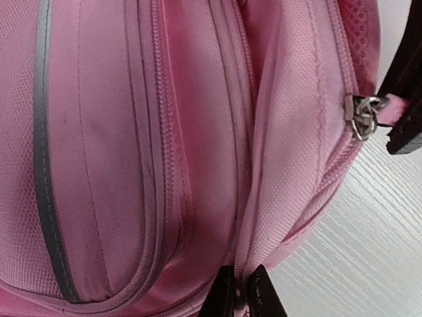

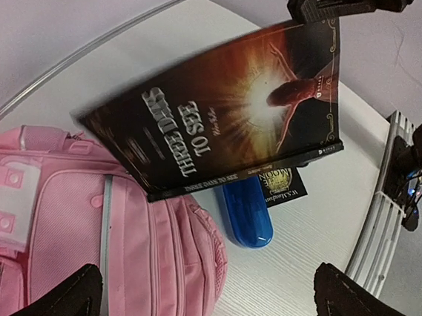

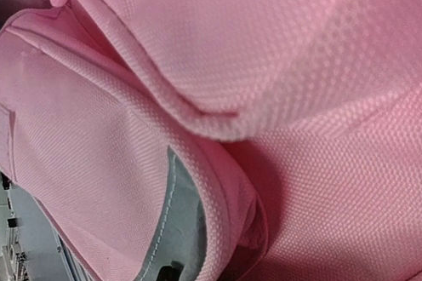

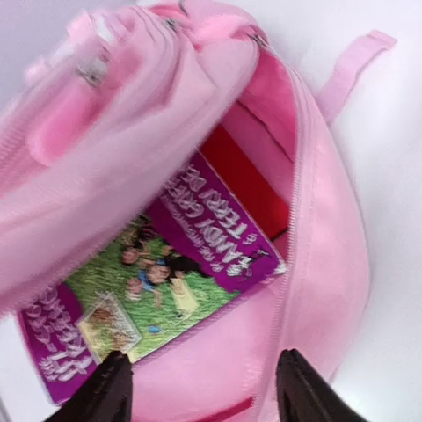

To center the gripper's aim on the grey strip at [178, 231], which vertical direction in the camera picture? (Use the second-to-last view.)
Per the wrist feed, pointing the jaws at the grey strip at [178, 231] needs a move up.
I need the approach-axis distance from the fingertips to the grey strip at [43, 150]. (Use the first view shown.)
Along where the gripper points, the separation between its tips and the grey strip at [43, 150] is 0.028 m.
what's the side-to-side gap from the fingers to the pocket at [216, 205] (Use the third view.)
To line the gripper up with the pocket at [216, 205], it needs to move 0.003 m right.
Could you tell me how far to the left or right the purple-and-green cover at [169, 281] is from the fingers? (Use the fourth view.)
Seen from the wrist camera, the purple-and-green cover at [169, 281] is offset from the fingertips by 0.024 m left.
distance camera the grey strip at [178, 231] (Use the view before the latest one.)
The z-distance from the camera to the grey strip at [178, 231] is 0.079 m.
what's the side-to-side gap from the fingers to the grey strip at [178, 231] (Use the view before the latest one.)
In the left-right direction, the grey strip at [178, 231] is displaced from the claw by 0.006 m left.
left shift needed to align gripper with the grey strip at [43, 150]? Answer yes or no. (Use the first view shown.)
yes
